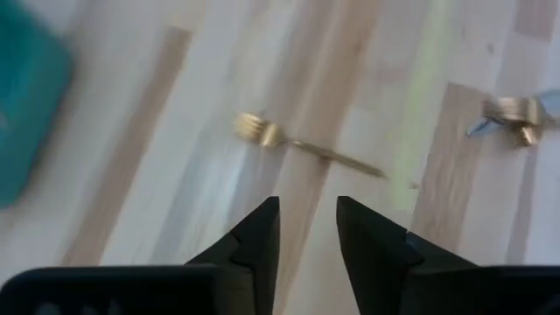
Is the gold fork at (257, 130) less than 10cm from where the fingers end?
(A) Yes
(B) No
B
